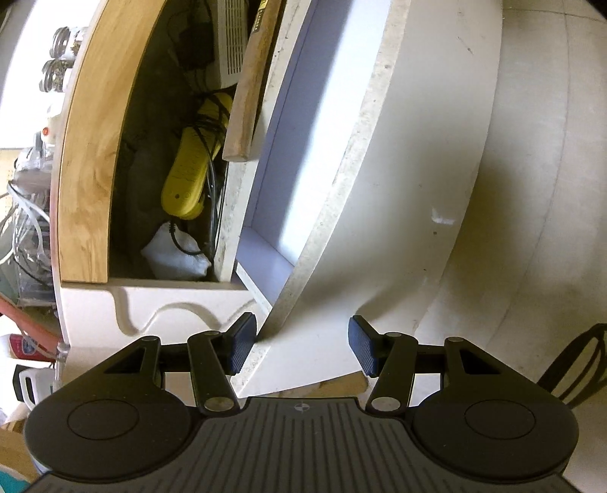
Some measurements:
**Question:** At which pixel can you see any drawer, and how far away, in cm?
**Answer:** (296, 132), 32.3 cm

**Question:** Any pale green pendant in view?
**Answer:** no

